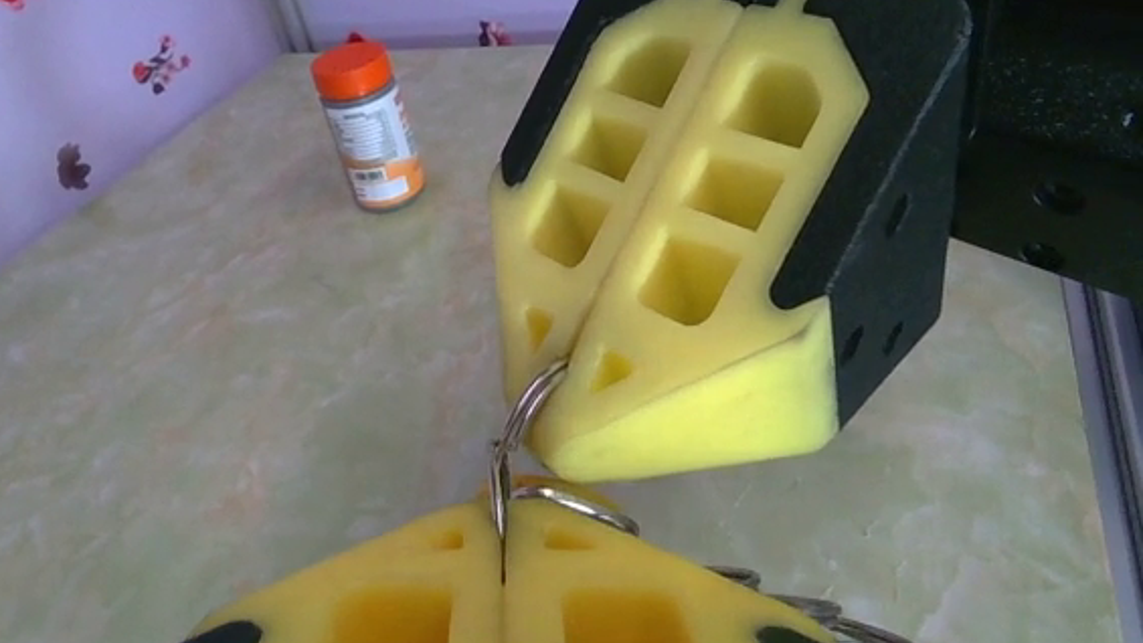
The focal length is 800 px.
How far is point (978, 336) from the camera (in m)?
0.36
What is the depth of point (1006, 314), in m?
0.37
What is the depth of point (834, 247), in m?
0.09
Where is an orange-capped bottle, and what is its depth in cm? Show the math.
Pixel: (355, 77)
Edges: (344, 46), (394, 206)
Size in the image = √((394 - 344)² + (206 - 46)²) = 168 px
Real size ≈ 11.4 cm
Distance = focal length × real size / size in the image = 800 × 11.4 / 168 = 54.3 cm
